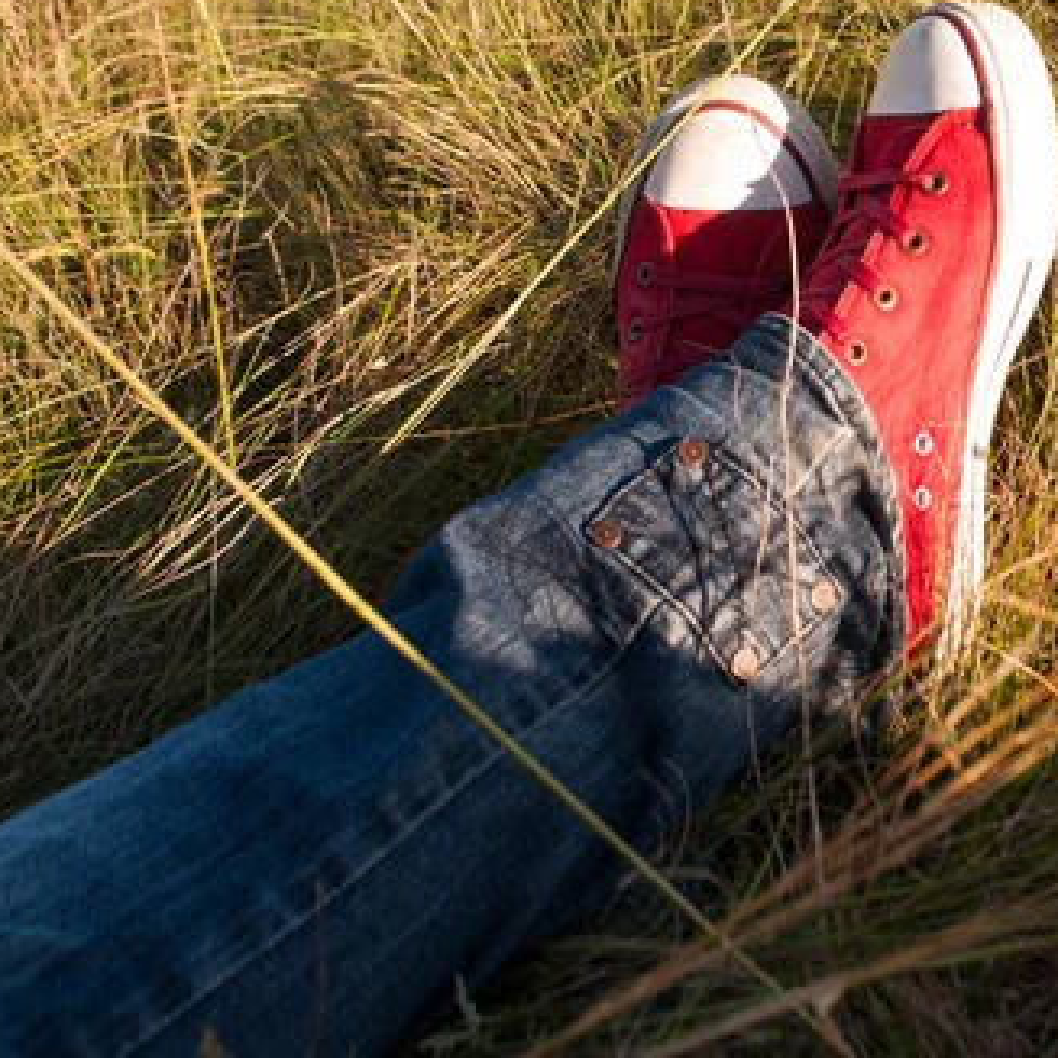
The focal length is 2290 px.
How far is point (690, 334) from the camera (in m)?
0.968
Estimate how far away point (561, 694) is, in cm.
76.6
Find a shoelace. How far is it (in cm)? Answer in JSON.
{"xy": [852, 247], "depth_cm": 95.2}
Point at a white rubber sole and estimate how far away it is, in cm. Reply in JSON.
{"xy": [1011, 270], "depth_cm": 93.2}
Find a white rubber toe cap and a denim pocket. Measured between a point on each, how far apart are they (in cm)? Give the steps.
White rubber toe cap: at (739, 150), depth ~ 98.9 cm
Denim pocket: at (719, 554), depth ~ 80.6 cm
Gap in the image plane ~ 16.4 cm
Depth gap = 98.9 - 80.6 = 18.3 cm
Distance = sqrt(gap in the image plane**2 + depth gap**2) = sqrt(16.4**2 + 18.3**2) = 24.6 cm
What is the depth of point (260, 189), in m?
1.045
